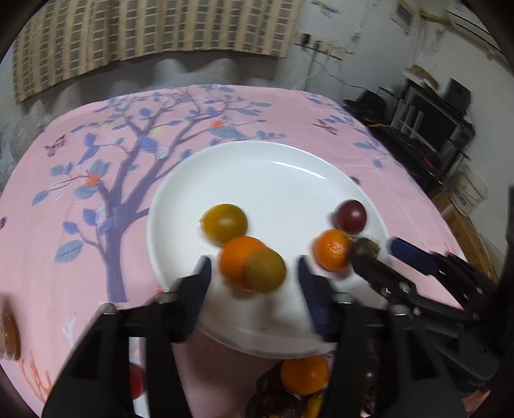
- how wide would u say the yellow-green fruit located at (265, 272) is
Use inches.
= 1.2
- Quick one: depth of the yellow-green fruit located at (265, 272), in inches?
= 4.8
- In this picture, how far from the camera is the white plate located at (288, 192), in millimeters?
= 244
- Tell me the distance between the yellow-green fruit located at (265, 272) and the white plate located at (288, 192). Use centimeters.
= 14.2
